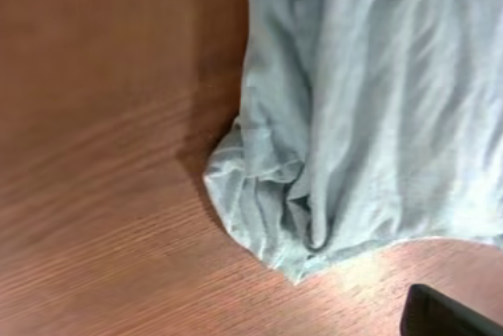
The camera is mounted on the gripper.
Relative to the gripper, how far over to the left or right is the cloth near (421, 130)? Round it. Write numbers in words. Ten centimetres right.
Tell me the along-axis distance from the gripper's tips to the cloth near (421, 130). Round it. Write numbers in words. Twelve centimetres.
